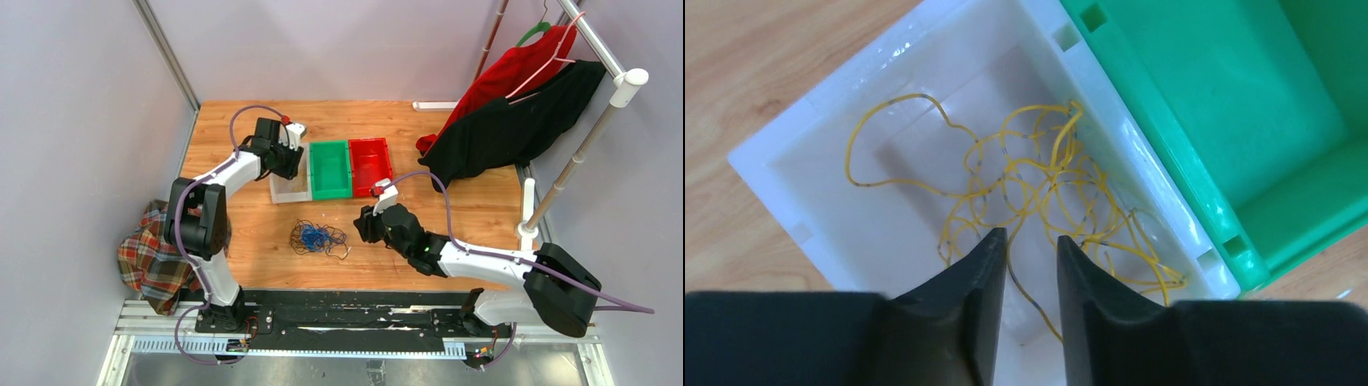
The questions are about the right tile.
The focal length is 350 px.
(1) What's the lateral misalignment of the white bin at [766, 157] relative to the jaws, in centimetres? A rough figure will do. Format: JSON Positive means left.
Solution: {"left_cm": 9}
